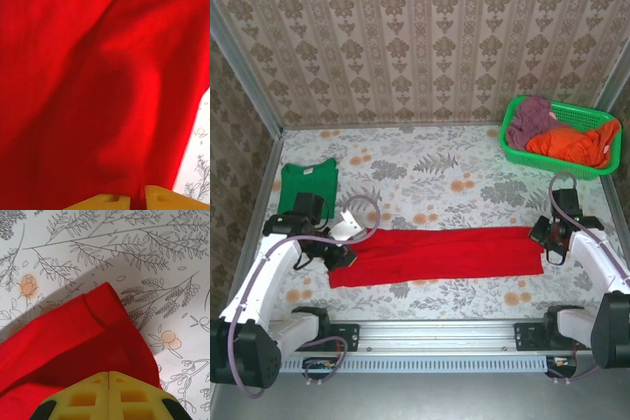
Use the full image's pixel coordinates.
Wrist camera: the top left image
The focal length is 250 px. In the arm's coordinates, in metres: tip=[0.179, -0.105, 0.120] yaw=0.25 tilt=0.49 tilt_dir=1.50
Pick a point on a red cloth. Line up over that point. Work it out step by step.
Red cloth: pixel (88, 80)
Spot straight below the gripper: (115, 149)
Gap right in the picture ≈ -0.020 m
Gap up in the picture ≈ 0.052 m
Picture right, in the arm's axes = (cos(yaw), sin(yaw)) = (cos(0.25), sin(0.25)) = (0.969, 0.247)
Picture up, in the arm's axes = (-sin(yaw), cos(yaw)) = (-0.247, 0.969)
Move = gap right × picture right + gap up × picture up = -0.020 × (0.969, 0.247) + 0.052 × (-0.247, 0.969) = (-0.032, 0.045) m
Goal = tip + move = (0.179, -0.105) + (-0.032, 0.045) = (0.147, -0.060) m
Distance to move = √((-0.032)² + 0.045²) = 0.055 m
Lined up before the move (within 0.02 m)? 0.055 ≥ 0.02, so no
